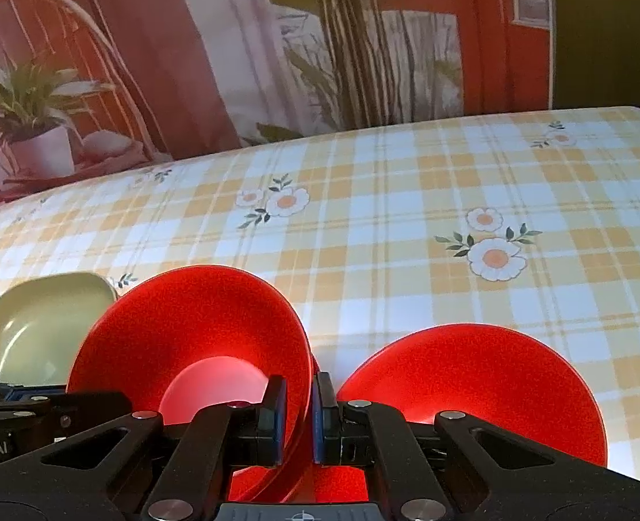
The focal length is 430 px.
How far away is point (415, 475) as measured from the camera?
0.064 m

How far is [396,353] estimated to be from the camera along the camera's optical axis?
7.38 inches

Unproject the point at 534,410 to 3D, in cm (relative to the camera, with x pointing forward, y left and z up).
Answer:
(17.1, -9.9, -6.7)

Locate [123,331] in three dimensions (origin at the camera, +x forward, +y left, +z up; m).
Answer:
(0.185, 0.092, -0.032)

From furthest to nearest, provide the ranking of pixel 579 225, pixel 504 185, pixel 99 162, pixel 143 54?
pixel 99 162 → pixel 143 54 → pixel 504 185 → pixel 579 225

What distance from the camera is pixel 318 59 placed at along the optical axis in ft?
1.480

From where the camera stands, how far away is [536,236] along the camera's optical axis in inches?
10.96

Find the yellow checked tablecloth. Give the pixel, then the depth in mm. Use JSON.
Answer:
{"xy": [433, 203], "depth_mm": 325}

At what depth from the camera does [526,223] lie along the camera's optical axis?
28.9cm

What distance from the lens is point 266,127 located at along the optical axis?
1.752 ft

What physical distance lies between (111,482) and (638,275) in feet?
1.008

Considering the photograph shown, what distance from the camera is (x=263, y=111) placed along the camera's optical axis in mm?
517

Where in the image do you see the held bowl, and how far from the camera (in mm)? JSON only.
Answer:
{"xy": [203, 335], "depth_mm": 201}

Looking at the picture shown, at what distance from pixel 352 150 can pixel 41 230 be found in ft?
1.268

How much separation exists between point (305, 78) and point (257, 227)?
22.5 centimetres

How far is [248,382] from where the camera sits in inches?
7.60

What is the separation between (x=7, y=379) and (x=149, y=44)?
40.9cm

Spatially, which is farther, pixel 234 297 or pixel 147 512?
pixel 234 297

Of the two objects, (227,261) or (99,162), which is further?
(99,162)
